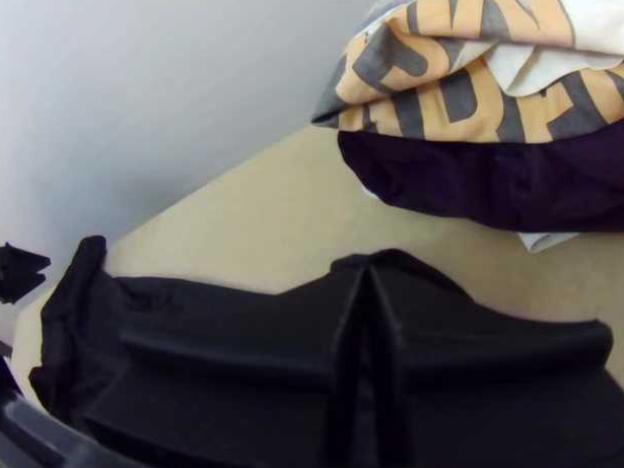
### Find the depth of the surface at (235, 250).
13.6 inches.

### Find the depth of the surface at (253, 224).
13.9 inches.

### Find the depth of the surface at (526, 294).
7.4 inches.

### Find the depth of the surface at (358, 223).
11.3 inches.

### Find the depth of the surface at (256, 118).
20.2 inches.

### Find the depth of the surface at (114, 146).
20.1 inches.

